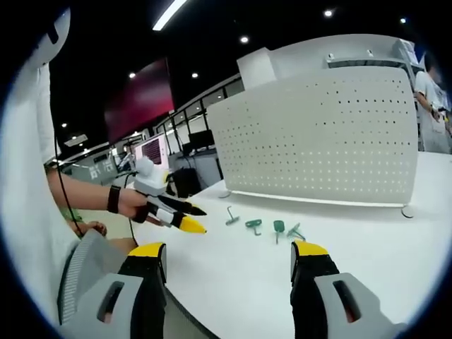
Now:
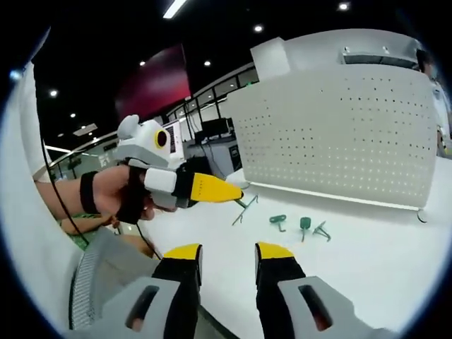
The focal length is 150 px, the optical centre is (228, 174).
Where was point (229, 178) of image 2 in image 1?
[211, 188]
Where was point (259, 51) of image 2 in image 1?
[245, 61]
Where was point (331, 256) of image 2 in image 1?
hidden
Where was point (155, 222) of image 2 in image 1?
[141, 229]
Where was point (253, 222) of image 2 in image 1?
[232, 227]
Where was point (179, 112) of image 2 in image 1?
[168, 124]
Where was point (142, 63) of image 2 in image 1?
[132, 75]
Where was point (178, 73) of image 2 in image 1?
[163, 86]
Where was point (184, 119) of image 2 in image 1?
[172, 131]
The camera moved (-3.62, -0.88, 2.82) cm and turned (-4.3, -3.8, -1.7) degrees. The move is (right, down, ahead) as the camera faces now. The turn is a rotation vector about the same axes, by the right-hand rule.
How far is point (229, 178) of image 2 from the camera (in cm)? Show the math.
In image 1: (211, 188)
Lens distortion: small
With the camera's turn undone = (211, 188) rotated by (4.3, 3.8, 1.7) degrees = (221, 176)
Disparity in x = 221 - 229 = -8 px, too small to triangulate
Depth by eye: about 73.2 cm
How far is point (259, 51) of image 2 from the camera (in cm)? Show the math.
In image 1: (245, 61)
Lens distortion: too large to triangulate
Depth by eye: about 212.3 cm
